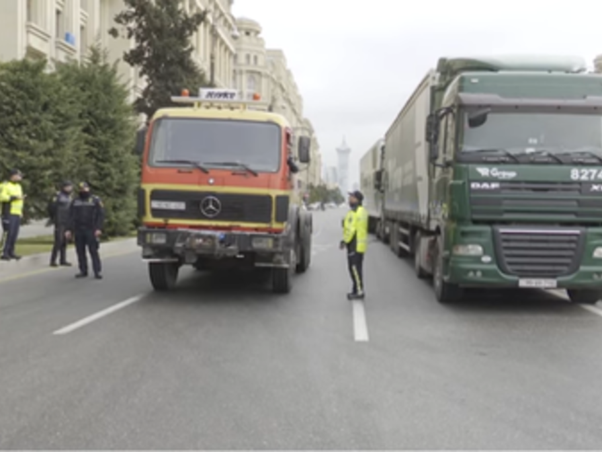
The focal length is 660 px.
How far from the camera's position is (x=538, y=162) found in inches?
341

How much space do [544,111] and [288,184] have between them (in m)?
3.86

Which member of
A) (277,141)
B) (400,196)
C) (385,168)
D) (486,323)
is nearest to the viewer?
(486,323)

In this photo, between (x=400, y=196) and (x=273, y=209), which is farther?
(x=400, y=196)

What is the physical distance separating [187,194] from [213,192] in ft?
1.25

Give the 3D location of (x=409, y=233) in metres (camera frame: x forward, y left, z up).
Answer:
(15.34, -2.52, -0.16)

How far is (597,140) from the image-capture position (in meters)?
8.76

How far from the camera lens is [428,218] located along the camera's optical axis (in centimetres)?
1140

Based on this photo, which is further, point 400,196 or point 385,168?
point 385,168

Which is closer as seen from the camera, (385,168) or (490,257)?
(490,257)

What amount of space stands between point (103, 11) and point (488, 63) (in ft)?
142

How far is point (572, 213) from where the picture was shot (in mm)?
8714

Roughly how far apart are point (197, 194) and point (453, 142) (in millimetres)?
3704

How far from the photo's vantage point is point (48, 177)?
54.9 ft

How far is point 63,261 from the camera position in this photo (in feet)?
49.6

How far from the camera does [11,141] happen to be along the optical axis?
643 inches

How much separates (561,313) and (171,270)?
6225 mm

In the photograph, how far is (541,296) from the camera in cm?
1086

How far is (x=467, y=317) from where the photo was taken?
883 centimetres

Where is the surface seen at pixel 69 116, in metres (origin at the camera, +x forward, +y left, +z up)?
(17.39, 5.93, 2.80)

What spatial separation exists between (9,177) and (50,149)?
1.98 m

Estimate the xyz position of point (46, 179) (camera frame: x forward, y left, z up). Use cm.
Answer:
(1666, 625, 115)

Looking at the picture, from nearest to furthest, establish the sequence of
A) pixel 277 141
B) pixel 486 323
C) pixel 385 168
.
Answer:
pixel 486 323 → pixel 277 141 → pixel 385 168
